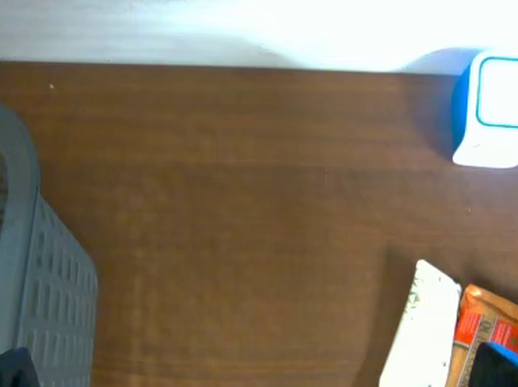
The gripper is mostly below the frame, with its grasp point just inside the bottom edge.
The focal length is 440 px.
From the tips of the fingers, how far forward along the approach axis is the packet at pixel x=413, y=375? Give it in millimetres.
276 millimetres forward.
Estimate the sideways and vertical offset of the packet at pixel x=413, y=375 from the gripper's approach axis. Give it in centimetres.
Move the gripper 16.7 centimetres to the right and 28.8 centimetres down.
